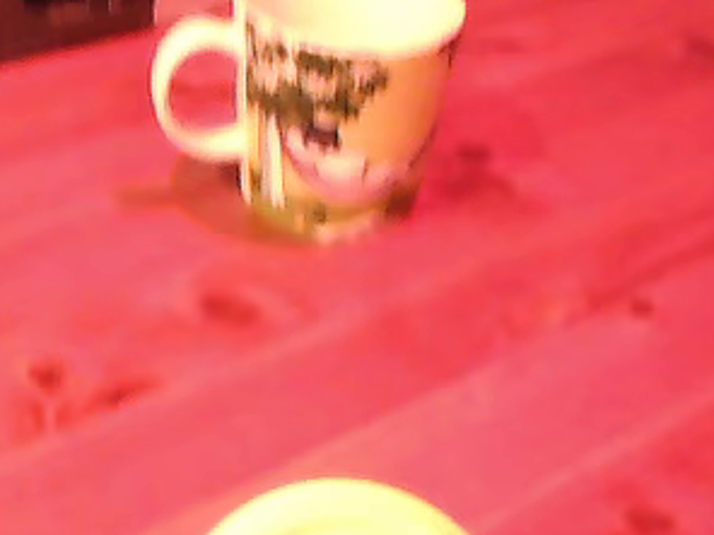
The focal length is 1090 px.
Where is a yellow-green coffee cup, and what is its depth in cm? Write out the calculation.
Location: (300, 150)
Edges: (161, 40), (438, 118)
Span in pixels = √((438 − 161)² + (118 − 40)²) = 288 px
True span ≈ 9.5 cm
Depth = focal length × true span / span in pixels = 1090 × 9.5 / 288 = 36.0 cm
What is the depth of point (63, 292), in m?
0.367
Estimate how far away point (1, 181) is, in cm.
41.0
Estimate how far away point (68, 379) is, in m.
0.338
